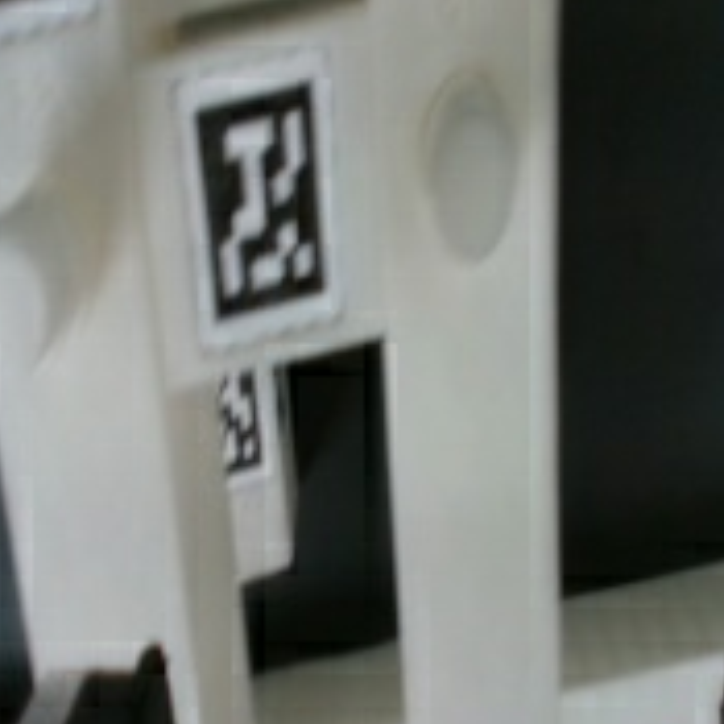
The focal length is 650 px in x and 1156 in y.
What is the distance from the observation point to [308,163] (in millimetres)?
111

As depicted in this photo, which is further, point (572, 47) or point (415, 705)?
point (572, 47)

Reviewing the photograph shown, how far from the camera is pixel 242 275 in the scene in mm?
115

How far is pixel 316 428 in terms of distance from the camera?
0.23m

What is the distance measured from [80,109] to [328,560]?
143 millimetres

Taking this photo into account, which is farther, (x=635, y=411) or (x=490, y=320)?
(x=635, y=411)

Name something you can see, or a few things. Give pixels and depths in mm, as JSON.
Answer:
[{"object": "tag", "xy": [258, 204], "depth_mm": 113}]

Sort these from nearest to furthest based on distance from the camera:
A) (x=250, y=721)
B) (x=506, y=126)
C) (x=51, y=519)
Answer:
1. (x=506, y=126)
2. (x=51, y=519)
3. (x=250, y=721)

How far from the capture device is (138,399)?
0.389 feet

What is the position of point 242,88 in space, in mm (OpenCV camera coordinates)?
(-20, -25, 109)

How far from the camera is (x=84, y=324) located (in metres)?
0.12

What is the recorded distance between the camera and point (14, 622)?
0.24 metres

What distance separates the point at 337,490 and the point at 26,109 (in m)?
0.14

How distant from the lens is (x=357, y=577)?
0.773 ft

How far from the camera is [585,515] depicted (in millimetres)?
229

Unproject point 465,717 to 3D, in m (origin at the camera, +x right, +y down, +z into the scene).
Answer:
(0.021, 0.040, 0.129)
